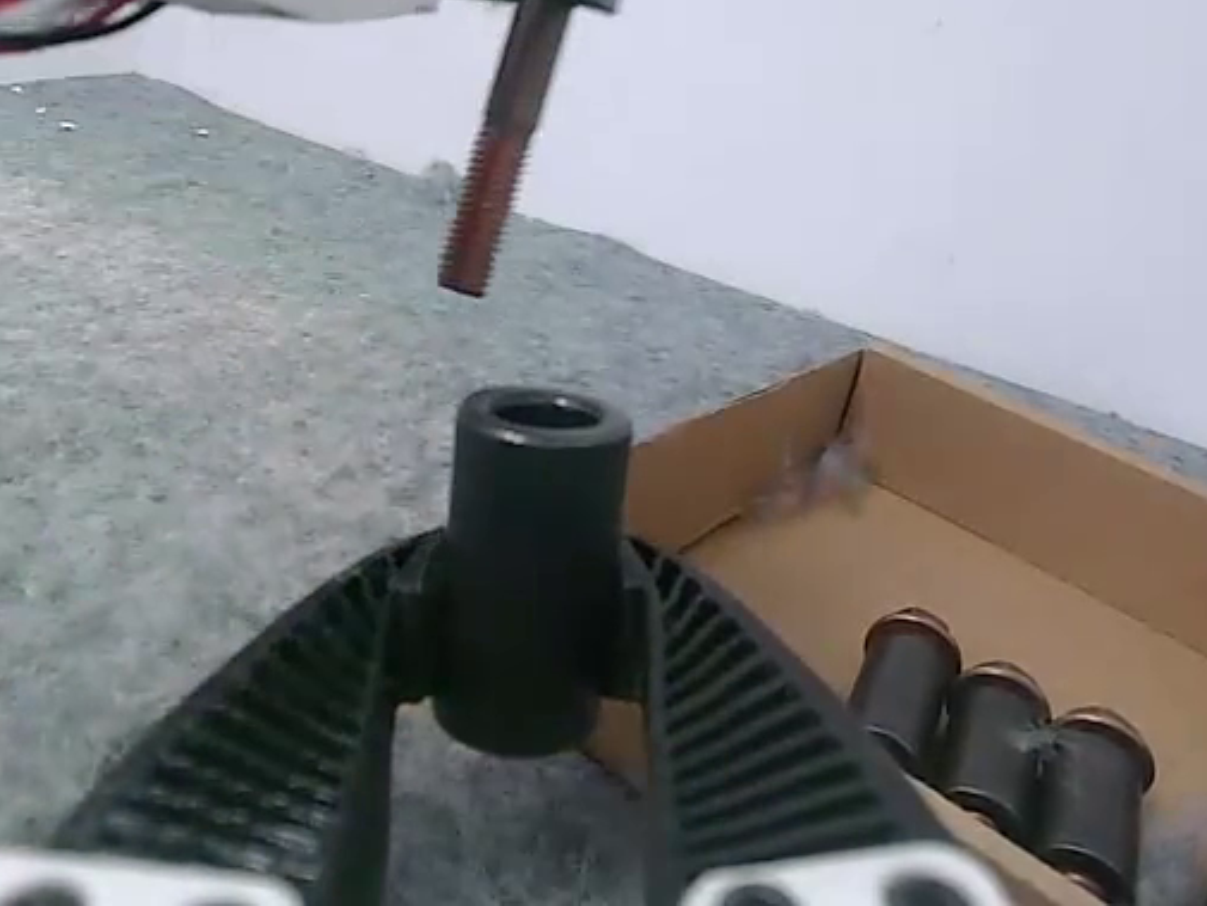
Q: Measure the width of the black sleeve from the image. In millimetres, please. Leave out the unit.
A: 19
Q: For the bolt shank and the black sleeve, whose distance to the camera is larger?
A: bolt shank
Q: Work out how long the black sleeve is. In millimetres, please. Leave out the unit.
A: 39
